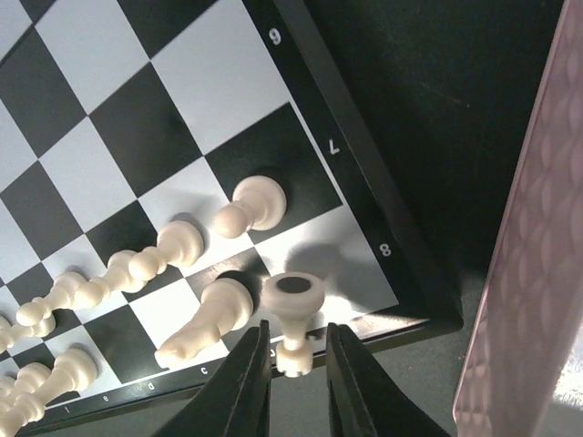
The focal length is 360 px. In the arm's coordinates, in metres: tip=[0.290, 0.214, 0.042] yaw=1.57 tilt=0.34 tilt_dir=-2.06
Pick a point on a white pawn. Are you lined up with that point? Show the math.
White pawn: pixel (258, 207)
Spot straight below the gripper: (314, 310)
Offset right in the picture ≈ -0.013 m
Offset up in the picture ≈ 0.036 m
Picture right, in the arm's axes = (cos(yaw), sin(yaw)) = (cos(1.57), sin(1.57)) = (0.001, 1.000)
Picture up, in the arm's axes = (-sin(yaw), cos(yaw)) = (-1.000, 0.001)
Move = offset right × picture right + offset up × picture up = -0.013 × (0.001, 1.000) + 0.036 × (-1.000, 0.001) = (-0.036, -0.013) m
Goal = tip + move = (0.290, 0.214) + (-0.036, -0.013) = (0.254, 0.201) m
Distance to move = √((-0.036)² + (-0.013)²) = 0.038 m
Lined up (within 0.02 m)? 0.038 ≥ 0.02, so no
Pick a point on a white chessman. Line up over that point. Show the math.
White chessman: pixel (225, 309)
Spot straight below the gripper: (314, 310)
Offset right in the picture ≈ -0.025 m
Offset up in the picture ≈ 0.002 m
Picture right, in the arm's axes = (cos(yaw), sin(yaw)) = (cos(1.57), sin(1.57)) = (0.001, 1.000)
Picture up, in the arm's axes = (-sin(yaw), cos(yaw)) = (-1.000, 0.001)
Move = offset right × picture right + offset up × picture up = -0.025 × (0.001, 1.000) + 0.002 × (-1.000, 0.001) = (-0.002, -0.025) m
Goal = tip + move = (0.290, 0.214) + (-0.002, -0.025) = (0.288, 0.189) m
Distance to move = √((-0.002)² + (-0.025)²) = 0.025 m
Already lined up (within 0.02 m)? 0.025 ≥ 0.02, so no
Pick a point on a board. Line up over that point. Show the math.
Board: pixel (140, 106)
Spot straight below the gripper: (314, 310)
Offset right in the picture ≈ -0.055 m
Offset up in the picture ≈ 0.062 m
Picture right, in the arm's axes = (cos(yaw), sin(yaw)) = (cos(1.57), sin(1.57)) = (0.001, 1.000)
Picture up, in the arm's axes = (-sin(yaw), cos(yaw)) = (-1.000, 0.001)
Move = offset right × picture right + offset up × picture up = -0.055 × (0.001, 1.000) + 0.062 × (-1.000, 0.001) = (-0.062, -0.055) m
Goal = tip + move = (0.290, 0.214) + (-0.062, -0.055) = (0.228, 0.159) m
Distance to move = √((-0.062)² + (-0.055)²) = 0.083 m
Already lined up (within 0.02 m)? 0.083 ≥ 0.02, so no
